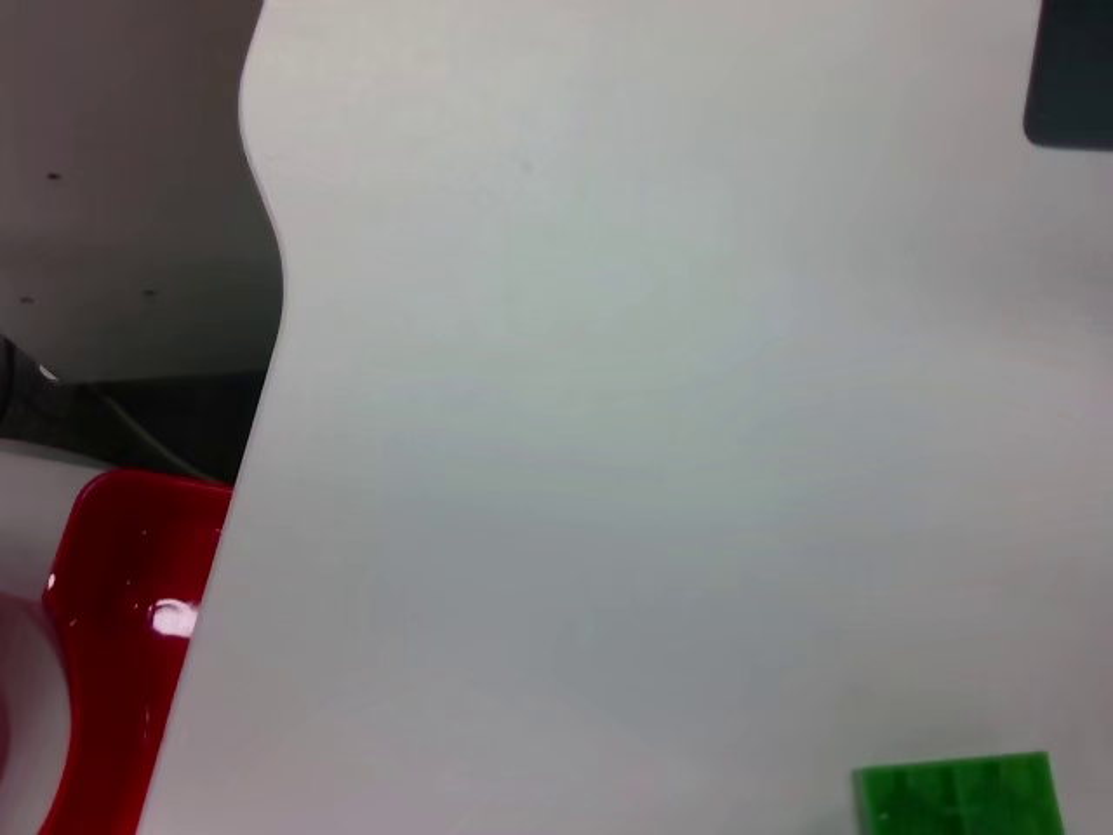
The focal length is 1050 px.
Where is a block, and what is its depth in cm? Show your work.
Location: (957, 797)
Endpoints: (854, 793), (1054, 793)
Span in the image = 1054 - 854 = 200 px
Real span ~ 3.6 cm
Depth = focal length * real span / span in the image = 1050 * 3.6 / 200 = 18.9 cm
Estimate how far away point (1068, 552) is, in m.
0.207
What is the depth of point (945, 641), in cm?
20.2
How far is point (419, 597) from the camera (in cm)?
20.7
